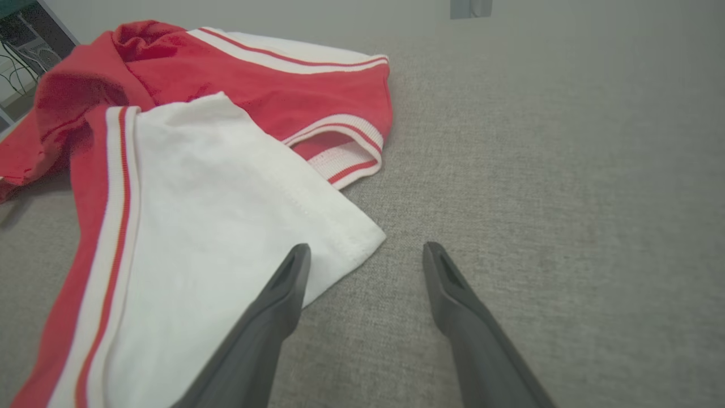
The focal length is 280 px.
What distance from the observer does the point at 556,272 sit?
3.60 inches

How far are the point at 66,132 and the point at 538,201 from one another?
23.5 centimetres

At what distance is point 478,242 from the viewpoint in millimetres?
103

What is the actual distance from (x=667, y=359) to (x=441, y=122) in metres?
0.126

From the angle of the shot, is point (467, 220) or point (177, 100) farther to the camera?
point (177, 100)

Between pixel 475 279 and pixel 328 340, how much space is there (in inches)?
2.17

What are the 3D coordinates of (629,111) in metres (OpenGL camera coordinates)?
(0.126, 0.054, -0.126)

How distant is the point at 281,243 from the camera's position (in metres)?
0.113

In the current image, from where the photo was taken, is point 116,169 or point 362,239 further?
point 116,169

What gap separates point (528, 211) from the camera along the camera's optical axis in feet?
0.347

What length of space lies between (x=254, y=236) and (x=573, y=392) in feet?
0.389

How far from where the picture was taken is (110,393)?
0.090 meters

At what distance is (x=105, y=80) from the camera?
134 millimetres

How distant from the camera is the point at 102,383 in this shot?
3.58 inches

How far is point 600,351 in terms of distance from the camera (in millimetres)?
78

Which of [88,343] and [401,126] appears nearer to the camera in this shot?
[88,343]

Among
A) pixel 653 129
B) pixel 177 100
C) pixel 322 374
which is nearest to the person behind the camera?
pixel 322 374

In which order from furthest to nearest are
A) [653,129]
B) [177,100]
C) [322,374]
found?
1. [177,100]
2. [653,129]
3. [322,374]

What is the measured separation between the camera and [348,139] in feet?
0.456

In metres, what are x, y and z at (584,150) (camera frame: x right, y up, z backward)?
(0.095, 0.032, -0.117)

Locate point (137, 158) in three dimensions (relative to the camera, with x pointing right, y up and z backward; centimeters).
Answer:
(-10.7, 3.2, -13.1)

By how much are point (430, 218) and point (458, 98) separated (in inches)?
3.38

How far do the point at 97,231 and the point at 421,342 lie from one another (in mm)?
147
